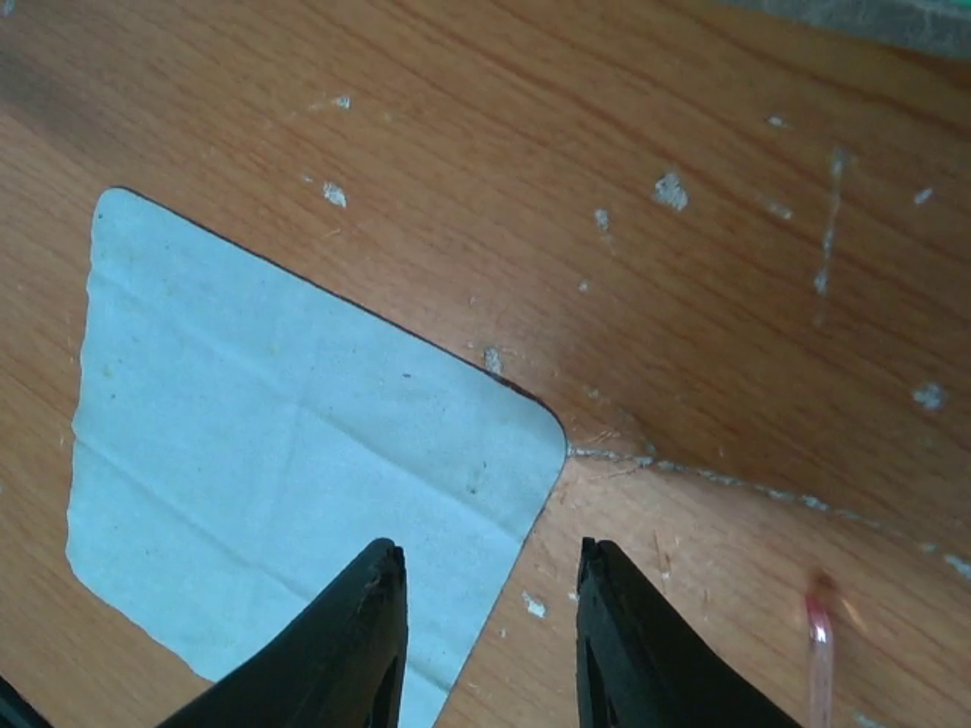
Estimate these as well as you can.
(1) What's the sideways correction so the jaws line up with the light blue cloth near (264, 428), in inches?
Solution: It comes to 2.3 in left.
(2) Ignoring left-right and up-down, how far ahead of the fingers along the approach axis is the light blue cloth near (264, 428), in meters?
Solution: 0.054 m along the approach axis.
